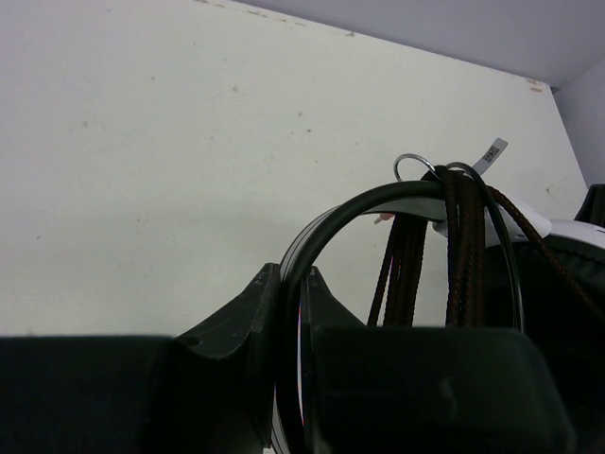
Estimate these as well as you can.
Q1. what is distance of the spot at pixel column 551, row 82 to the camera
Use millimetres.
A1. 738 mm

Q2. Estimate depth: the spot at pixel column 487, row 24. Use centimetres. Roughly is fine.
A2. 60 cm

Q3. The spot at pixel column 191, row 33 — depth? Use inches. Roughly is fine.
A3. 19 in

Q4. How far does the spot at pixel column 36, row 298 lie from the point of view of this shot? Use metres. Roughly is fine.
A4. 0.32 m

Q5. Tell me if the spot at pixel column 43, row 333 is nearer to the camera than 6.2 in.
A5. No

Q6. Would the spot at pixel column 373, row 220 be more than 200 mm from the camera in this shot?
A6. Yes

